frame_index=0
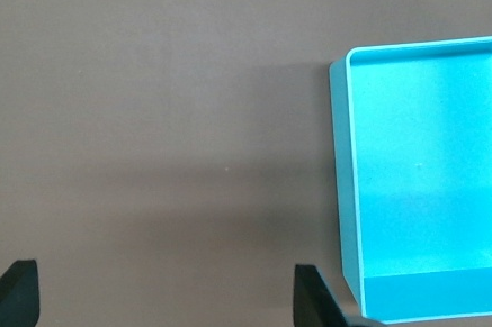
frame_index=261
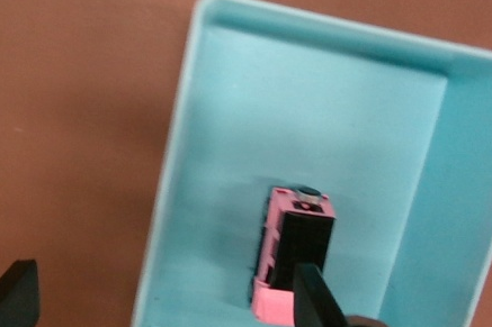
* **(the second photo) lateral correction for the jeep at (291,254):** 8.6 centimetres right
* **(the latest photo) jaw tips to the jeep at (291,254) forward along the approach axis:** 17.7 centimetres
